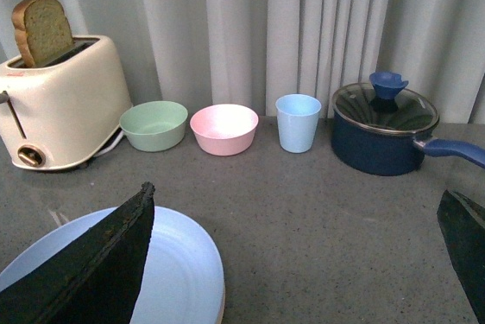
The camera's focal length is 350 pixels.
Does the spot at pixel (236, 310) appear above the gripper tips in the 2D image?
No

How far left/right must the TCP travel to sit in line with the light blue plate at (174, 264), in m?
Left 0.108 meters

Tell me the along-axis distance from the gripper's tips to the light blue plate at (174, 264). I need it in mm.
172 millimeters

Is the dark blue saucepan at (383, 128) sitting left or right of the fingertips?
Right

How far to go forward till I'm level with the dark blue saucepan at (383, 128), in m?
0.349 meters

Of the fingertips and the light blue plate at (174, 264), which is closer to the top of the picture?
The fingertips

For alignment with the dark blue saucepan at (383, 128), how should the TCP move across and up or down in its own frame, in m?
Right 0.161 meters / down 0.185 meters

